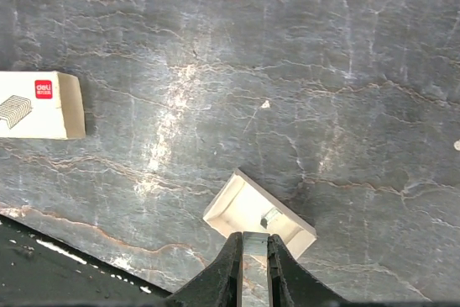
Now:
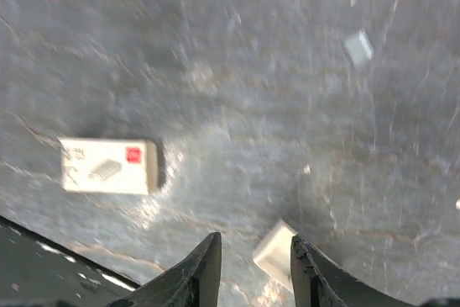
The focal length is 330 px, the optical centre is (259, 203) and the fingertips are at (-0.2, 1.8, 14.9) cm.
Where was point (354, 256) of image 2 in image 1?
[328, 212]
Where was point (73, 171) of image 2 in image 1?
out of view
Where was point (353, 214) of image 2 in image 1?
[325, 160]
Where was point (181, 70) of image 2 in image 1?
out of view
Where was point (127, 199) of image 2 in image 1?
[51, 149]
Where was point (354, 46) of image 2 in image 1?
out of view
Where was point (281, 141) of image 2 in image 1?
[232, 69]
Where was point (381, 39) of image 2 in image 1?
out of view
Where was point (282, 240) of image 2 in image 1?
[239, 195]
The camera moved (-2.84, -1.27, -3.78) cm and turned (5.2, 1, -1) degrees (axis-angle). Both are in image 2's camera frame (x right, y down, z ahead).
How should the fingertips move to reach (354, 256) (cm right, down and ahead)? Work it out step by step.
In image 1: (328, 212)
Lens distortion: small
Without the rotation = (328, 212) rotated by (-5.2, -1, 1) degrees = (322, 243)
Disparity in x = 322 - 354 = -32 px
Pixels from centre = 322 - 259 = 63 px
Depth = (focal length * move right - pixels from centre * move ahead) / disparity = (330 * (-2.84) - 63 * (-3.78)) / (-32) = (-937.2 - (-238.14)) / (-32) = -699.06 / (-32) = 21.8 cm
Right of the camera = (x - centre x) * depth / focal length = (354 - 259) * 21.8 / 330 = 6.3 cm
Down from the camera = (y - centre y) * depth / focal length = (256 - 203) * 21.8 / 330 = 3.5 cm
From the fingertips = (right, down, depth) - fingertips = (6.3, 3.5, 21.8) - (-0.2, 1.8, 14.9) = (6.5, 1.7, 6.9) cm
Would closing now pinch that exact spot? no
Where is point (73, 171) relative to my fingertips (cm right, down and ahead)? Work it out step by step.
In image 1: out of view, so can't triangulate
Depth by eye ~ 19.4 cm
Right of the camera ~ -11.1 cm
Down from the camera ~ -1.9 cm
From the fingertips = (right, down, depth) - fingertips = (-11.1, -1.9, 19.4) - (-0.2, 1.8, 14.9) = (-10.9, -3.7, 4.5) cm
Would closing now pinch that exact spot? no
